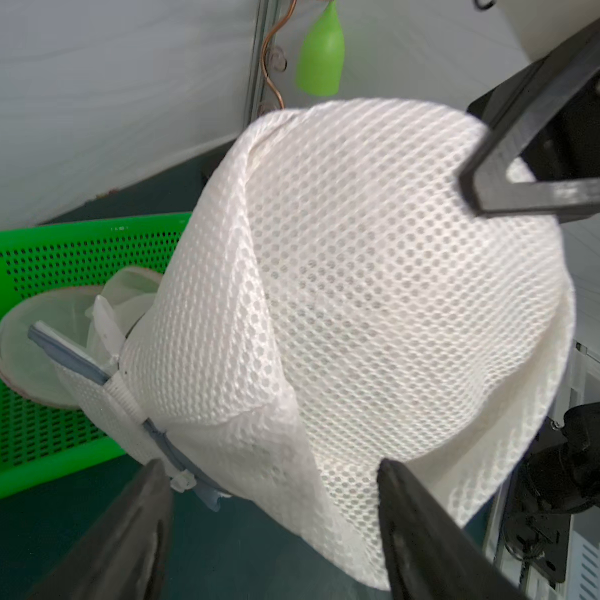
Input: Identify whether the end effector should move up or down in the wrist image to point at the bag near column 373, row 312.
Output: up
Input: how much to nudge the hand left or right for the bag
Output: 0.030 metres to the right
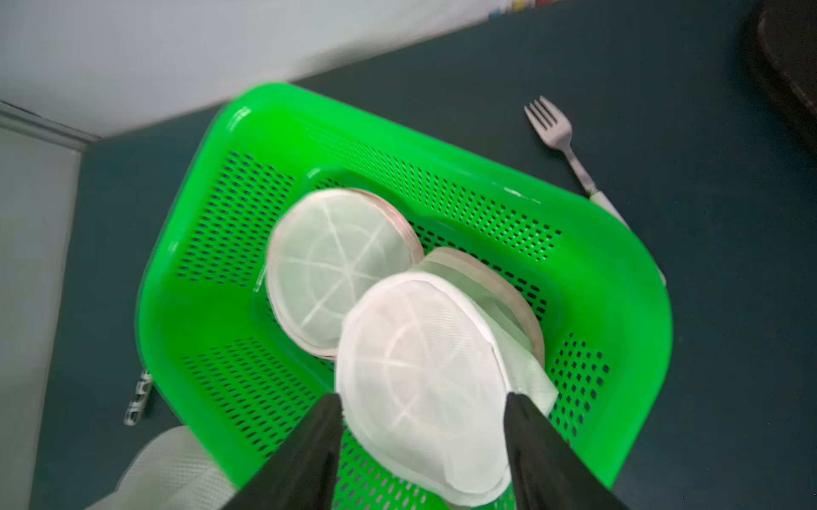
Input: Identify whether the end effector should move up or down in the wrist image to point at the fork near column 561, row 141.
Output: up
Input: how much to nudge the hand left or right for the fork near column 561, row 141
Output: 0.124 metres to the right
